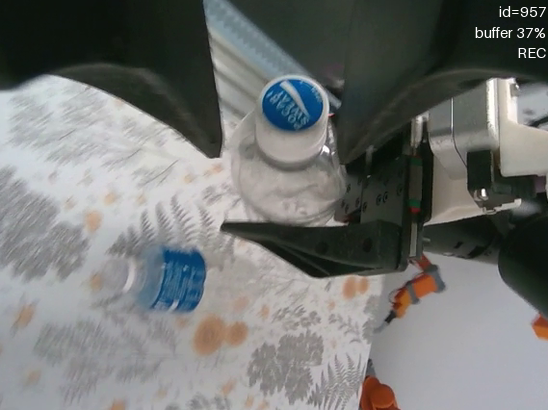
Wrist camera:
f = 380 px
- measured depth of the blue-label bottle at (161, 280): 0.346 metres
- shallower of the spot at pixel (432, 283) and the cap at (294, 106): the cap at (294, 106)
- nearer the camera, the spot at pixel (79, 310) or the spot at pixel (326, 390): the spot at pixel (79, 310)
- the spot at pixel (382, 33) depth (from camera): 0.087 metres
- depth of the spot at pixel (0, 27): 0.035 metres
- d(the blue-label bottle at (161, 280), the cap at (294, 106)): 0.250 metres
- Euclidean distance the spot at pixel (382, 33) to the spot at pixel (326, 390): 0.629 metres
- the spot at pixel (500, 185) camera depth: 0.138 metres
